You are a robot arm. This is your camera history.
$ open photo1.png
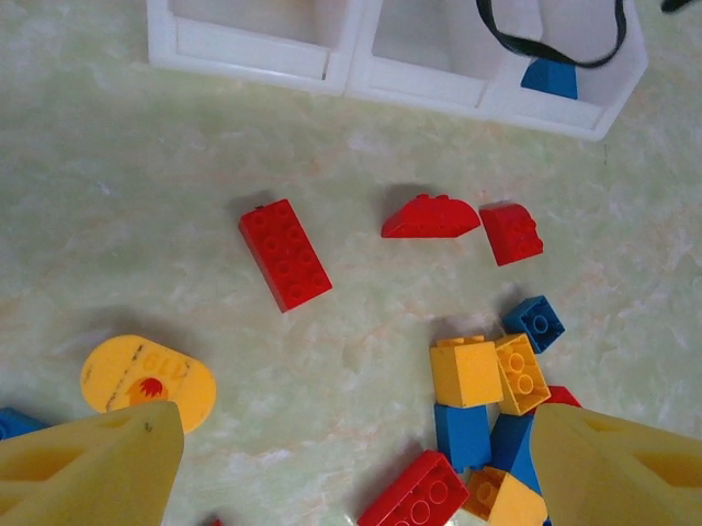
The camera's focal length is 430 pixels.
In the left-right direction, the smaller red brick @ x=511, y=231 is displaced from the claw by 117mm right.
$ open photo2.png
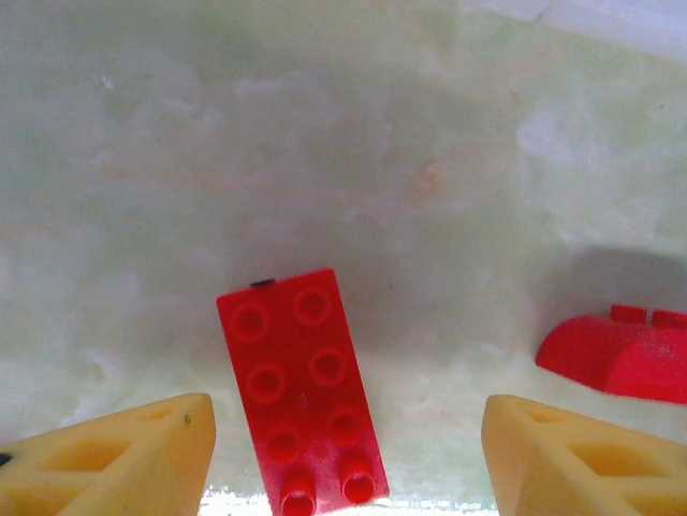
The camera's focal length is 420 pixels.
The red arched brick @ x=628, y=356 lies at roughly 106mm from the camera.
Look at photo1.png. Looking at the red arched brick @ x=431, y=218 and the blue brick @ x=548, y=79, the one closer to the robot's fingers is the red arched brick.
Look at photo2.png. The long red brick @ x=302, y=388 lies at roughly 108mm from the camera.
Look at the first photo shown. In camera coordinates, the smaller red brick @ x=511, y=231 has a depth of 328mm.
